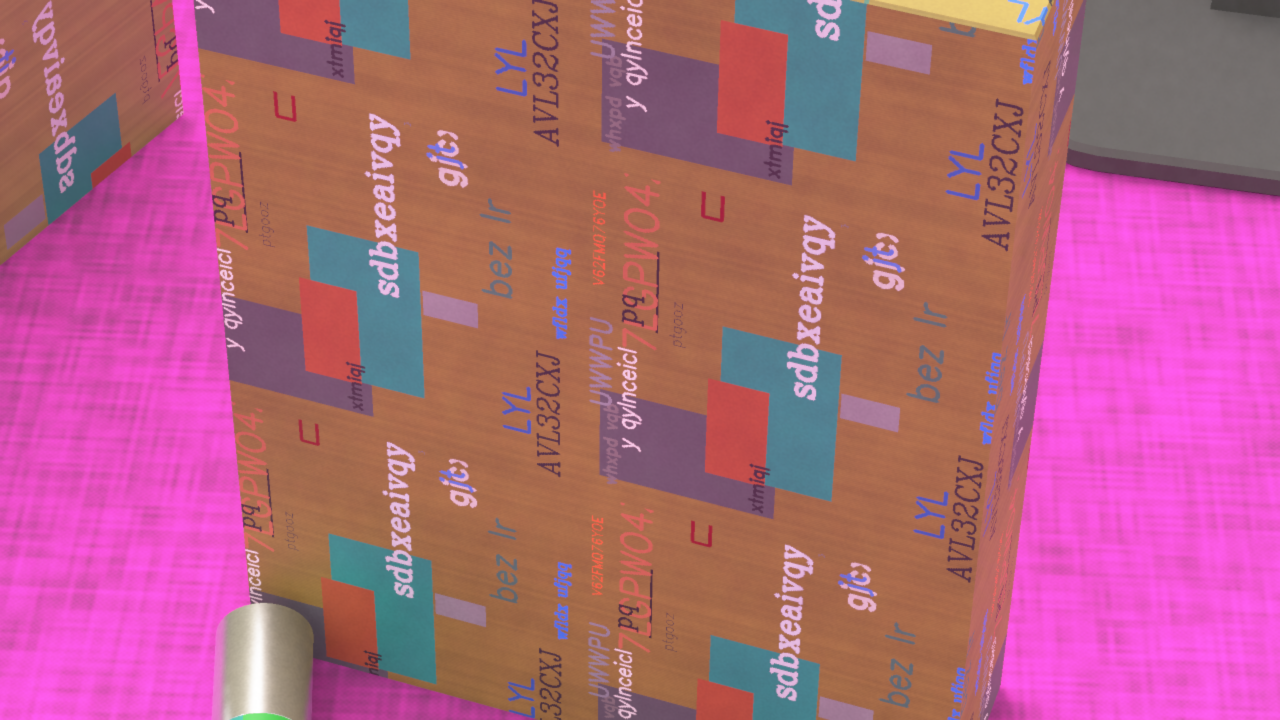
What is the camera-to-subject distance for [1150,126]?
3.541ft

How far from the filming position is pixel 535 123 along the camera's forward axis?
0.767 metres

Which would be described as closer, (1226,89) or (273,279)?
(273,279)

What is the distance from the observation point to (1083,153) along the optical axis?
1.073 meters

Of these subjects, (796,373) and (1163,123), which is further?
(1163,123)

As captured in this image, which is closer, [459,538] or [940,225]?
[940,225]

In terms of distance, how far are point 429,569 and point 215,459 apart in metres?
0.121

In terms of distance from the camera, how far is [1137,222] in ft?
3.477

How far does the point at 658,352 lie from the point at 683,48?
9.1cm

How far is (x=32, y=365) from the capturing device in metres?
1.005

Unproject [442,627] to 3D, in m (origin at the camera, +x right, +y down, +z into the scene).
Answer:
(-0.052, 0.070, 0.893)

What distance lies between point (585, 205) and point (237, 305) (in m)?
0.109

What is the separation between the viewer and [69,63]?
3.371 feet

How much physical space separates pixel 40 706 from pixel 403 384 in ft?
0.493

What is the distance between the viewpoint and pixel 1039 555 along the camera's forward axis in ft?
3.125

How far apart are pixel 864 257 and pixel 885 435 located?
5.3 centimetres

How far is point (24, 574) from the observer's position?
37.09 inches

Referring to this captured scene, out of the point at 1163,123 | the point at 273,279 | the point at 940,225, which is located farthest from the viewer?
the point at 1163,123

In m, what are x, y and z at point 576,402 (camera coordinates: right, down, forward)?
(-0.015, 0.010, 0.821)

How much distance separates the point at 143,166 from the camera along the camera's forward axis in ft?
3.524

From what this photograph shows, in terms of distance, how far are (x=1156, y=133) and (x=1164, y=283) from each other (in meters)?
0.062

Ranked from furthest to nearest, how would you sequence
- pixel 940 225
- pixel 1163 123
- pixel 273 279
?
pixel 1163 123 → pixel 273 279 → pixel 940 225

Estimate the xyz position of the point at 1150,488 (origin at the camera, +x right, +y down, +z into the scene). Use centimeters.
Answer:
(14.6, 3.7, 97.3)
